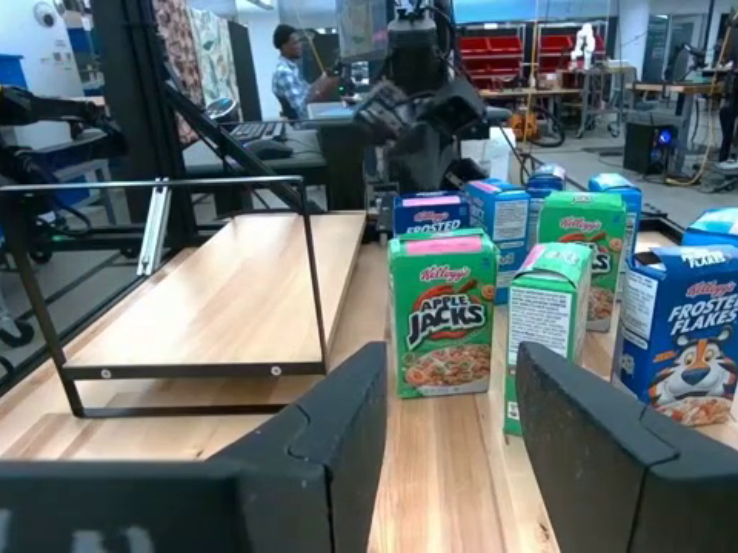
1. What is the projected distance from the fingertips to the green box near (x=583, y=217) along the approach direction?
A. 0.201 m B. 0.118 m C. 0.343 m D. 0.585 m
C
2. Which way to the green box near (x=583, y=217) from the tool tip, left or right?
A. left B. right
B
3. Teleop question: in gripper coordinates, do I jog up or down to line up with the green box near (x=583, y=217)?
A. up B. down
B
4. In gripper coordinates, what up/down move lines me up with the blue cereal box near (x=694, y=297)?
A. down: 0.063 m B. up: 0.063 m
A
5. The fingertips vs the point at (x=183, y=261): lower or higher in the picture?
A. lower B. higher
A
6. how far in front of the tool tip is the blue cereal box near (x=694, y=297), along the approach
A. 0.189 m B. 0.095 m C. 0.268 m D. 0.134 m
A
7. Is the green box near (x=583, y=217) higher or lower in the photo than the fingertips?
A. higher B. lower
A
